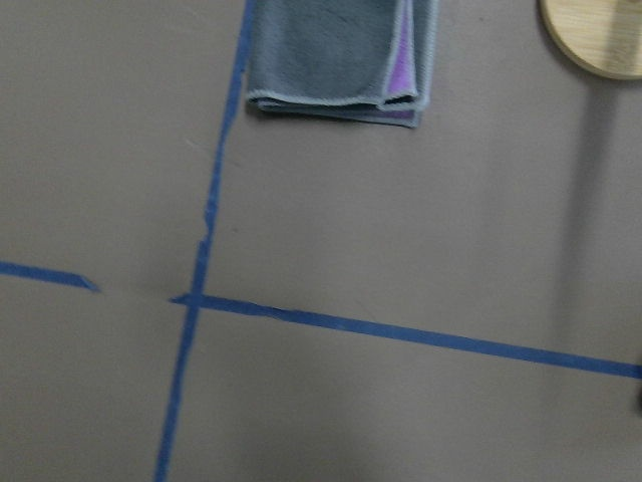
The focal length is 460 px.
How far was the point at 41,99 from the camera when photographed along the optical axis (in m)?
0.35

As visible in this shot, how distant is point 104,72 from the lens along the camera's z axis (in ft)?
1.16

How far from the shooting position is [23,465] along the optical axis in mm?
352

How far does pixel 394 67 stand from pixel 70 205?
10.39 inches

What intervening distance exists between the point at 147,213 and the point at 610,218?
34.7 cm

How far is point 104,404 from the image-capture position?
0.35 meters

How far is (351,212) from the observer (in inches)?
13.73

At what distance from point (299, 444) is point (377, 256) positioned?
0.502 feet

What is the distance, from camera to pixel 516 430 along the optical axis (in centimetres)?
34.7

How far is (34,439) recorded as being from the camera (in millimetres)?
352

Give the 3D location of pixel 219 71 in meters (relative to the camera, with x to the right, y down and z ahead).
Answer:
(-0.078, -0.127, 0.351)

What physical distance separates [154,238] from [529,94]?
30.2 centimetres

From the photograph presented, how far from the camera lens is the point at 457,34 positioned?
1.146 ft

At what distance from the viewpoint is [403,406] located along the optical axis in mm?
349

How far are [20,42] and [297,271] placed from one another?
276mm

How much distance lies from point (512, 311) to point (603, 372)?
8.1cm

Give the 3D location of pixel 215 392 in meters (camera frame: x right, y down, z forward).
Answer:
(-0.081, 0.115, 0.350)

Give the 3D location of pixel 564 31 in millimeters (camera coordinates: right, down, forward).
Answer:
(181, -155, 346)
